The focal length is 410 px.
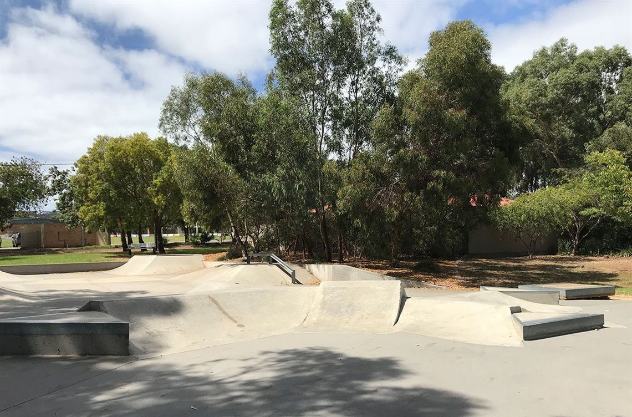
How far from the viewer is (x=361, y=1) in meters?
14.8

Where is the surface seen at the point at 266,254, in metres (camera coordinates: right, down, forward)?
(-1.76, 1.65, 14.53)

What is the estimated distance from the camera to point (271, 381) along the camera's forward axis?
4.19m

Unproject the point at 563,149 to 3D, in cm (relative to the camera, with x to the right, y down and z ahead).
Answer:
(1862, -440, 3073)

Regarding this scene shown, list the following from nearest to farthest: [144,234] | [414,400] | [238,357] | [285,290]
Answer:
[414,400], [238,357], [285,290], [144,234]

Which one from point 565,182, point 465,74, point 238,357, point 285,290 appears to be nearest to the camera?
point 238,357

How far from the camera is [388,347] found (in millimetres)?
5520

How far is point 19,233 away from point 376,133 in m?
40.4

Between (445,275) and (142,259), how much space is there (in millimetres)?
11959

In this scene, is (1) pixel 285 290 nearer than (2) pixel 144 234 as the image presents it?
Yes

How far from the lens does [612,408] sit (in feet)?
11.6

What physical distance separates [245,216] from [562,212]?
16.5 metres

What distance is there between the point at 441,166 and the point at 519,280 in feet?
19.3

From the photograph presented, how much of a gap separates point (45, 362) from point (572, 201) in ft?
78.6

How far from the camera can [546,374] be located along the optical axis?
14.5 ft

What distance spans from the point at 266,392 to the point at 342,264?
38.9 ft

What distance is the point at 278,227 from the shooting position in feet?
62.5

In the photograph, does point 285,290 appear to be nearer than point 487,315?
No

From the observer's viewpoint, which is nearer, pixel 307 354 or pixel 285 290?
pixel 307 354

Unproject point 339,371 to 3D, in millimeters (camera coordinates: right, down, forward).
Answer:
(259, 1792, 4484)

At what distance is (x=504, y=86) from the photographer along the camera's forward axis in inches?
1186

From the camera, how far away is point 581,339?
5867 millimetres

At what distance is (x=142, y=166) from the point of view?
2384 cm
